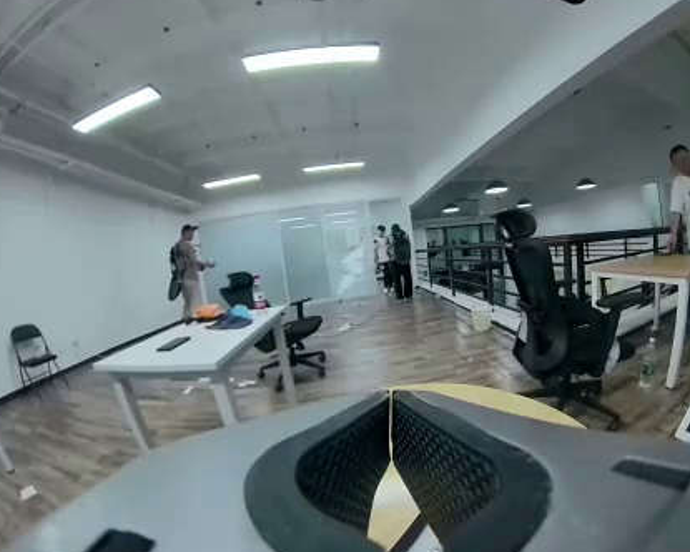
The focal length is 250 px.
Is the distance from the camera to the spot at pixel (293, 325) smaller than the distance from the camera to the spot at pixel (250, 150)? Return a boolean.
true
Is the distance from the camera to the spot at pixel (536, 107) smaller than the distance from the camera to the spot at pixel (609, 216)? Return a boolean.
true
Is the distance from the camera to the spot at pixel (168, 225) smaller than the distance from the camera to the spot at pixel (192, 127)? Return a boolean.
false
